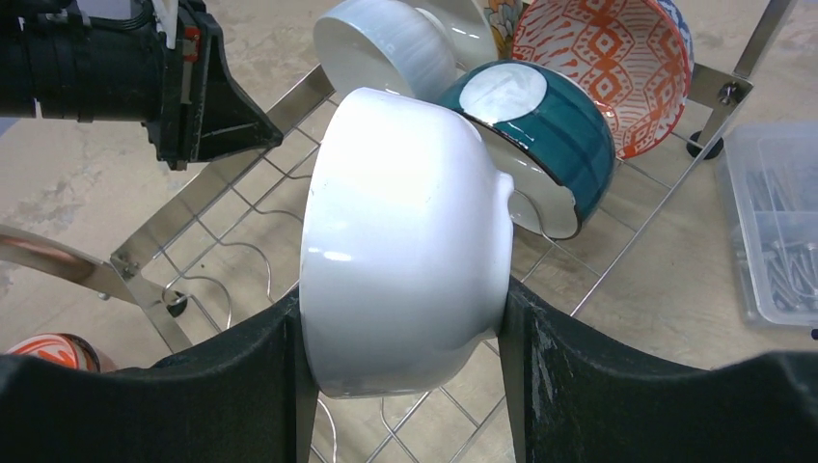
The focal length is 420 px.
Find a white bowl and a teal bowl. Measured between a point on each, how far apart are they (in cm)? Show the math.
White bowl: at (407, 236), depth ≈ 10.2 cm
Teal bowl: at (532, 113), depth ≈ 20.3 cm
Difference across the image ≈ 8.4 cm
Depth difference = 20.3 − 10.2 = 10.1 cm
Total distance = √(difference across the image² + depth difference²) = √(8.4² + 10.1²) = 13.1 cm
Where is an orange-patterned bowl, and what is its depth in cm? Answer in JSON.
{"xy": [609, 42], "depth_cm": 28.9}
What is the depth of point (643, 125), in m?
0.28
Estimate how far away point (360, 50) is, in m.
0.28
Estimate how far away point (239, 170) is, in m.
0.42
